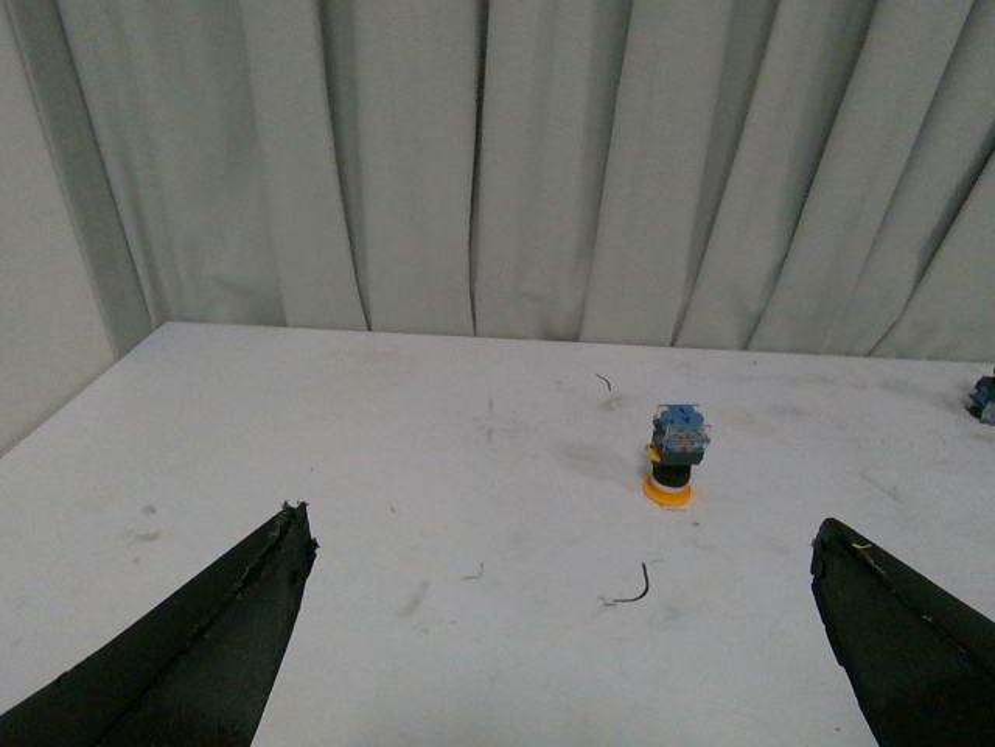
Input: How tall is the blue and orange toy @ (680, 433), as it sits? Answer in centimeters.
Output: 7.3
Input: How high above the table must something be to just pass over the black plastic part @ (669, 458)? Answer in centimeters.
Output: 4.8
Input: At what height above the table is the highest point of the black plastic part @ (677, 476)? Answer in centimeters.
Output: 2.8
